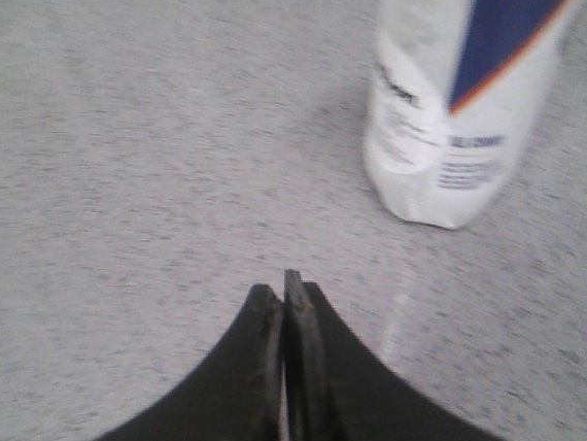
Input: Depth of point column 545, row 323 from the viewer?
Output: 238 millimetres.
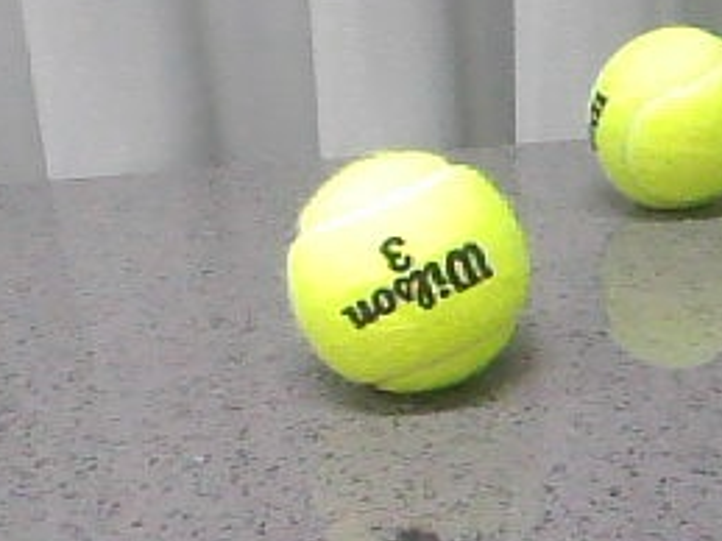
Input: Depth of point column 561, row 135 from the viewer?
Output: 666 millimetres.
